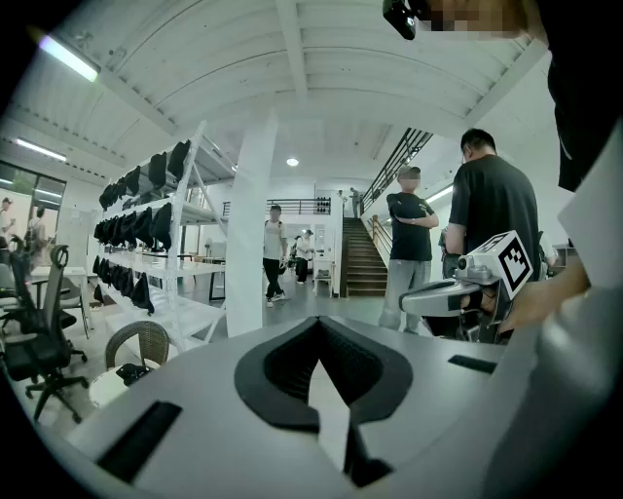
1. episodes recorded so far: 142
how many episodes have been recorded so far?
142 episodes have been recorded so far.
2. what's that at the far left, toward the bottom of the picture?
it's a black office chair on a wheeled base.
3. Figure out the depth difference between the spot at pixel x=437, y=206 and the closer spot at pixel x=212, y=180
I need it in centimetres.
179.0
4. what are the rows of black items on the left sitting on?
a white shelving rack
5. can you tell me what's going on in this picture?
it's a fisheye view of a bright white workshop-like room with several people standing around, racks of black items, chairs, and a gripper-like device with a black-and-white marker cube on the right.
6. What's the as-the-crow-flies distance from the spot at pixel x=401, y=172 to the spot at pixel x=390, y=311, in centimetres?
122.0
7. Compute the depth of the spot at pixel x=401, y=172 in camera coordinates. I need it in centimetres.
110.8
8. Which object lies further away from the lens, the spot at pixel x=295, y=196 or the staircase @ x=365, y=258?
spot at pixel x=295, y=196
